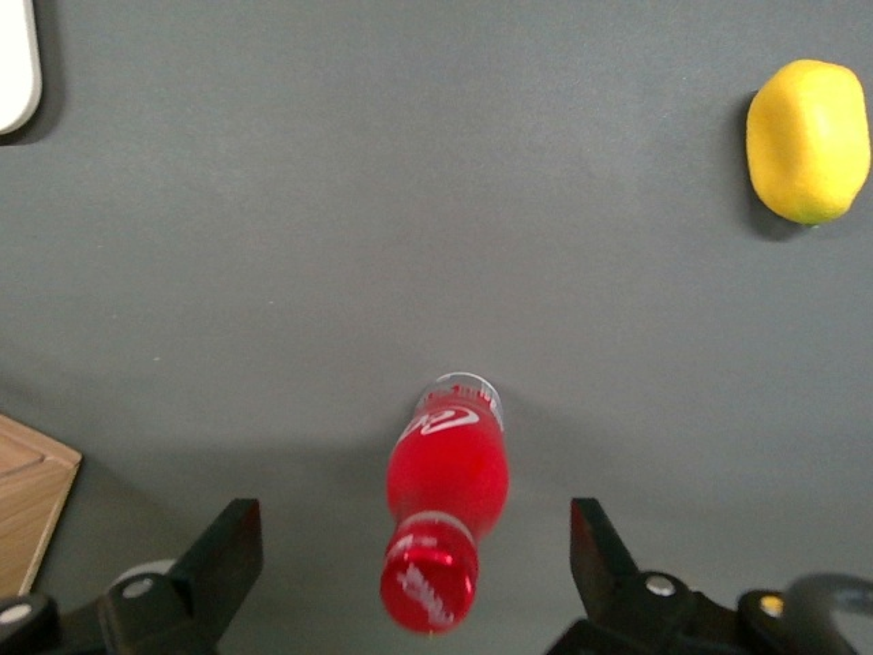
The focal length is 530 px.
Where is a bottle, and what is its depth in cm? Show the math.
Pixel: (446, 464)
Endpoints: (387, 499), (503, 506)
Apparent span = sqrt((503 - 387)^2 + (506 - 499)^2) = 116 px
Actual span: about 4.3 cm
Depth = focal length * actual span / apparent span = 530 * 4.3 / 116 = 19.6 cm
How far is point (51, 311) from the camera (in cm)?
33.9
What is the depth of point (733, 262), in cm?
31.1
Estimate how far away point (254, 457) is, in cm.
34.1
